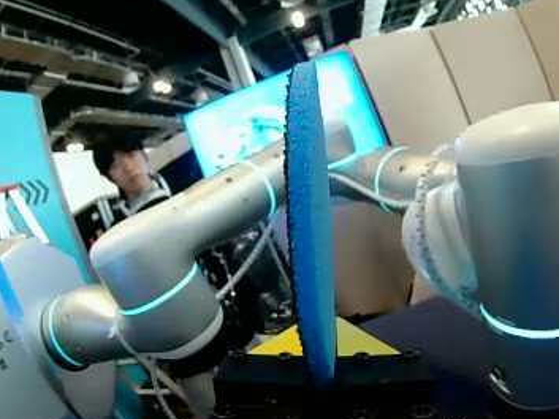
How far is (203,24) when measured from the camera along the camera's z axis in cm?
491.8

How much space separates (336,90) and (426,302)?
1.279 m

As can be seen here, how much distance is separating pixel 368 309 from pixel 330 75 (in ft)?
5.003

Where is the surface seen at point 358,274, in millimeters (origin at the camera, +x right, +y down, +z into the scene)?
(505, 424, 2090)

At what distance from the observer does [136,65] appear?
5.593 meters

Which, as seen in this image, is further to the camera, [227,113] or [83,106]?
[83,106]

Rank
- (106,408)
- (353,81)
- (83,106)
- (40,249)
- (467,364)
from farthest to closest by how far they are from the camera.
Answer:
1. (83,106)
2. (353,81)
3. (467,364)
4. (40,249)
5. (106,408)

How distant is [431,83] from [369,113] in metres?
0.552

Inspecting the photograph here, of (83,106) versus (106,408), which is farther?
(83,106)

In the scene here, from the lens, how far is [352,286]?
2128mm

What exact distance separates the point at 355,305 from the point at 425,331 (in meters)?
1.408

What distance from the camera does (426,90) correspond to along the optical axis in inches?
73.90

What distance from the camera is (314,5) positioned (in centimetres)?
542.0

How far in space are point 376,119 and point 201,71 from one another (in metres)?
5.586

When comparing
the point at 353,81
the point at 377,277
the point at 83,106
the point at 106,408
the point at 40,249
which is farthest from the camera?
the point at 83,106

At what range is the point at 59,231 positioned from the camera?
6.858 feet

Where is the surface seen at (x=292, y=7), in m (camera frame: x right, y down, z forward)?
(0.128, -3.772, 5.417)

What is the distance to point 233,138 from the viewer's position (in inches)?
73.91

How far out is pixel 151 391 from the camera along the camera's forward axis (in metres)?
2.195

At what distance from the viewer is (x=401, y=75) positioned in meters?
1.841

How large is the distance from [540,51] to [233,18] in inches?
211.50

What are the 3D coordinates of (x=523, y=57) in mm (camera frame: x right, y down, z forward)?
(1739, -1115, 1759)
